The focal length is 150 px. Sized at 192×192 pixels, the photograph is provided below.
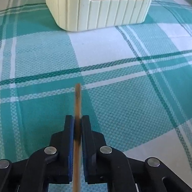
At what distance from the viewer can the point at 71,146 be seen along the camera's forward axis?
0.09m

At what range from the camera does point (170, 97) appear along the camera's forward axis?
16.8cm

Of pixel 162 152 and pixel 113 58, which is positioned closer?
pixel 162 152

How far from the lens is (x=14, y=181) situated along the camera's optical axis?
63 millimetres

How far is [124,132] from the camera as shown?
0.14 metres

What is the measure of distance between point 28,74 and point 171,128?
0.16 metres

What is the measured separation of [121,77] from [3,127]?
13.2 centimetres

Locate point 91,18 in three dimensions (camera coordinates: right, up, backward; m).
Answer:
(-0.004, 0.103, -0.187)

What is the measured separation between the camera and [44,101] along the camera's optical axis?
5.57 inches

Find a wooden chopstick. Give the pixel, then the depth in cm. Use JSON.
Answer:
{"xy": [77, 105], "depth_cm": 13.6}

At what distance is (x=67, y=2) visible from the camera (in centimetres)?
15.8

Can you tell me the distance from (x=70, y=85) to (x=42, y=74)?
0.03m

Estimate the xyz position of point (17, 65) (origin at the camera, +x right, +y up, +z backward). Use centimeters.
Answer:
(-8.9, 3.4, -15.6)

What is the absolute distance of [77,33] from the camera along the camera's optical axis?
0.649 ft

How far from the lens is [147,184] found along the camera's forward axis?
6.5cm

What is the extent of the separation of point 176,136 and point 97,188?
0.10 m

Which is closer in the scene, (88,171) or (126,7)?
(88,171)
